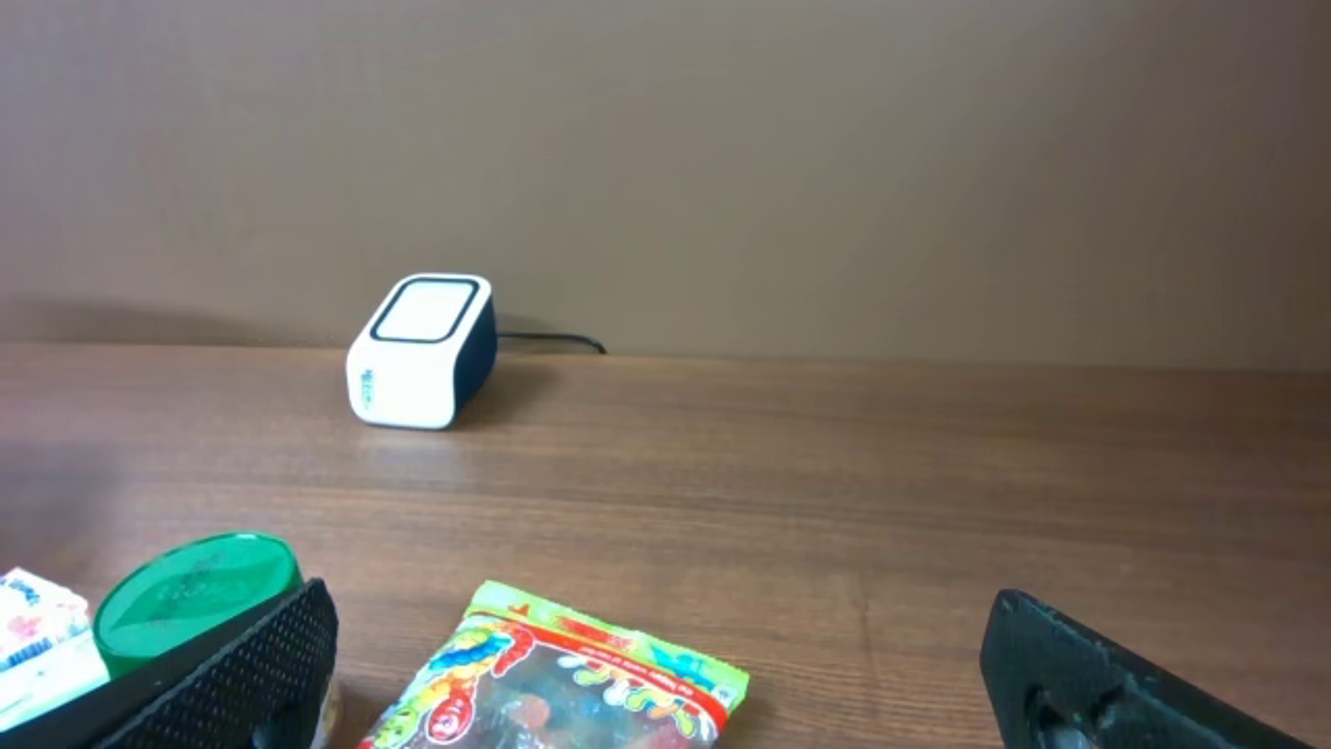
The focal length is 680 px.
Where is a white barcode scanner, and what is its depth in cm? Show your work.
Location: (427, 342)
Edges: (350, 350), (496, 350)
Span in pixels = 496 - 350 = 146 px
Actual span ~ 11.0 cm
Distance = focal length * actual span / span in pixels = 680 * 11.0 / 146 = 51.2 cm
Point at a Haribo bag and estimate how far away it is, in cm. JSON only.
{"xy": [543, 679], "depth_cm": 26.4}
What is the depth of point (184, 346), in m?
0.684
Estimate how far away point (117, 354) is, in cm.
67.0
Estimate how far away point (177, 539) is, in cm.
40.3
